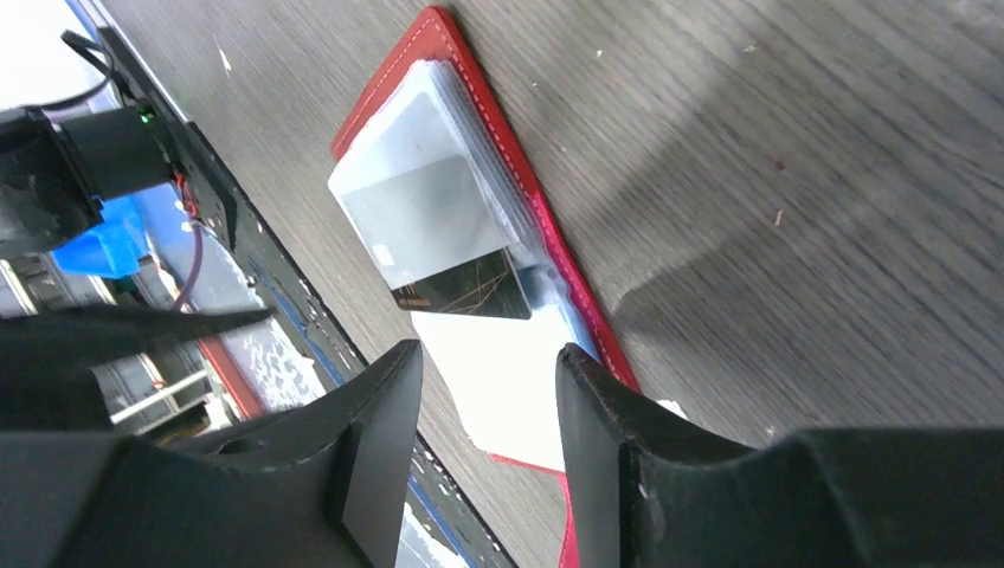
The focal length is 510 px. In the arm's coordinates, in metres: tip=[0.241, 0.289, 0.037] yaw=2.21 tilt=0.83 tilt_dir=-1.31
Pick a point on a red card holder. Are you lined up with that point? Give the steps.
Red card holder: pixel (433, 42)
Where the gripper would land, going straight down: (531, 322)
Offset right in the picture ≈ -0.042 m
Offset up in the picture ≈ 0.076 m
Picture right, in the arm's axes = (cos(yaw), sin(yaw)) = (cos(2.21), sin(2.21)) = (-0.597, 0.803)
Picture up, in the arm's axes = (-sin(yaw), cos(yaw)) = (-0.803, -0.597)
Move = offset right × picture right + offset up × picture up = -0.042 × (-0.597, 0.803) + 0.076 × (-0.803, -0.597) = (-0.036, -0.079) m
New position = tip + move = (0.241, 0.289) + (-0.036, -0.079) = (0.205, 0.210) m
Length of the move = √((-0.036)² + (-0.079)²) = 0.087 m
Lined up (within 0.02 m)? 0.087 ≥ 0.02, so no
